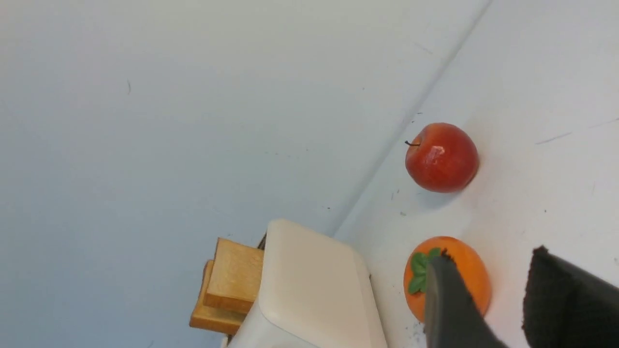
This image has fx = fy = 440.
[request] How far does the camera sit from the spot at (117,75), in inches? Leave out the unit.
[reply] 28
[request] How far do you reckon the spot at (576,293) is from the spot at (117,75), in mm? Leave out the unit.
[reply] 760
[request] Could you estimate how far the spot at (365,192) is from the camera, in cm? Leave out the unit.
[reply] 82
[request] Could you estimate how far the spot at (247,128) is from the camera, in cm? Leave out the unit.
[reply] 78
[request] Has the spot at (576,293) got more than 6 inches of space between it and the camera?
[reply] no
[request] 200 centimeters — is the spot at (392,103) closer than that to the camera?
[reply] yes
